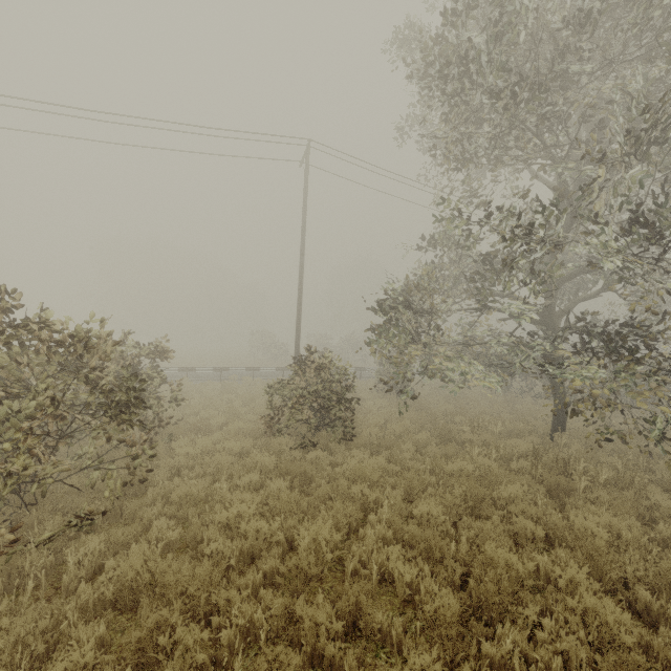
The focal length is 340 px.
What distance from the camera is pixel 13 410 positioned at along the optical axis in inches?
186

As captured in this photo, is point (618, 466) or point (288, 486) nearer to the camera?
point (288, 486)

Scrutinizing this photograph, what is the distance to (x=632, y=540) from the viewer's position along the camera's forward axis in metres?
5.16

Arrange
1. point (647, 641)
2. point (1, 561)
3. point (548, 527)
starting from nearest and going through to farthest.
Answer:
point (647, 641), point (1, 561), point (548, 527)

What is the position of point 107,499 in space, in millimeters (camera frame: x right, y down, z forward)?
(-4099, 2950, 6031)

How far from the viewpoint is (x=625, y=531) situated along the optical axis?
5.34m

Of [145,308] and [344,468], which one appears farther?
[145,308]

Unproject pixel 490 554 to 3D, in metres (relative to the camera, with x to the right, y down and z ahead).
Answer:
(2.12, 2.99, 4.59)

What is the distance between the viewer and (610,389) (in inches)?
278

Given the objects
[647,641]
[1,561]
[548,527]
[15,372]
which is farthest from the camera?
[548,527]

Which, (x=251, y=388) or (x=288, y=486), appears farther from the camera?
(x=251, y=388)

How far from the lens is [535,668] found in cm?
330

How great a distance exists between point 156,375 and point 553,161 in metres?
11.9

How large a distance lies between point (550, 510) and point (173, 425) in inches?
381

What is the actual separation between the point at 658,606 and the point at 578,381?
3.84 m

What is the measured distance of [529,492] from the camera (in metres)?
7.34

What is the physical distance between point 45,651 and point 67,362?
12.6 ft

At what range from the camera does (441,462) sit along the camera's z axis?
26.1 ft

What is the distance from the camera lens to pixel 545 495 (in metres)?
7.16

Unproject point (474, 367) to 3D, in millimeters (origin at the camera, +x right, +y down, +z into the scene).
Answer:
(3730, 859, 9008)
